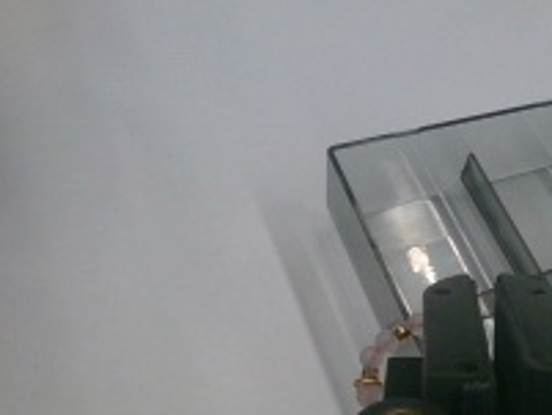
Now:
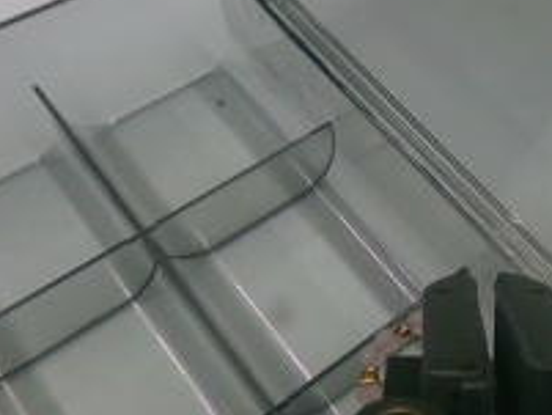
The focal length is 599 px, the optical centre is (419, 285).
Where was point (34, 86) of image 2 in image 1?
[471, 153]
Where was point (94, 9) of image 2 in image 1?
[532, 116]
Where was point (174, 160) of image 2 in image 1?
[524, 223]
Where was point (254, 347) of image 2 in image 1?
out of view
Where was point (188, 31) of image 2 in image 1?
out of view
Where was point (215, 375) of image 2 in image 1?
hidden
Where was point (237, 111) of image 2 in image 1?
out of view
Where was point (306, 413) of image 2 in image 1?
out of view
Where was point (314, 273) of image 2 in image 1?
out of view
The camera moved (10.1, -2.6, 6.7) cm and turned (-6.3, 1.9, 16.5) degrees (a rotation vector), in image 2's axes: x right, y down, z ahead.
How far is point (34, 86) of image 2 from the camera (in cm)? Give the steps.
Match in image 1: (471, 153)
Lens distortion: small
Corrected for the turn = (471, 153) rotated by (6.3, -1.9, -16.5) degrees = (402, 76)
Shift in x = 402 - 34 = 368 px
Pixels from centre = 402 - 419 = -17 px
Depth = (focal length × move right - pixels from centre × move ahead) / shift = (599 × 10.1 - (-17) × 6.7) / 368 = (6049.9 - (-113.9)) / 368 = 6163.8 / 368 = 16.7 cm
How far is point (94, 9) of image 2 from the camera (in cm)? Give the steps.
Match in image 1: (532, 116)
Lens distortion: small
Corrected for the turn = (532, 116) rotated by (6.3, -1.9, -16.5) degrees = (452, 20)
Shift in x = 452 - 94 = 358 px
Pixels from centre = 452 - 419 = 33 px
Depth = (focal length × move right - pixels from centre × move ahead) / shift = (599 × 10.1 - 33 × 6.7) / 358 = (6049.9 - 221.1) / 358 = 5828.8 / 358 = 16.3 cm
